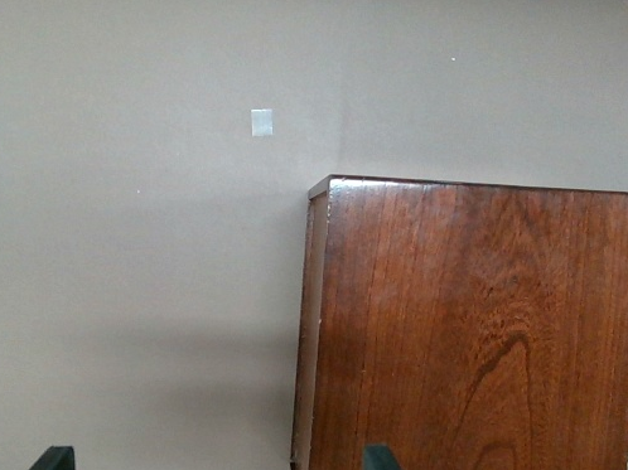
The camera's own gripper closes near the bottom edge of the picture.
Relative to the gripper, the box at <473, 374> is on the right.
The along-axis distance from the fingertips to the box at <473, 374> works out to 8.6 inches.
